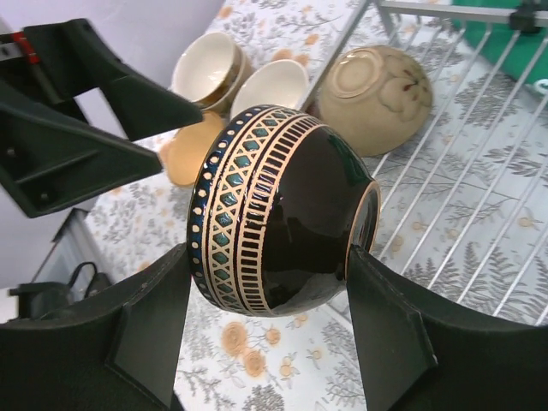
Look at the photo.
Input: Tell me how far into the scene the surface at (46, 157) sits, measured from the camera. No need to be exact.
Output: approx. 20 cm
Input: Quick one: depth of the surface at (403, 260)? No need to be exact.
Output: approx. 33 cm
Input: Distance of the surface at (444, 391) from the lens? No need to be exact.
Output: approx. 6 cm
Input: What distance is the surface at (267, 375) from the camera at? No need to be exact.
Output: approx. 37 cm
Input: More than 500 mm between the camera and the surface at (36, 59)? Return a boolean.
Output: false
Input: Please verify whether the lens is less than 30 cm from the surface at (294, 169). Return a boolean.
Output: true
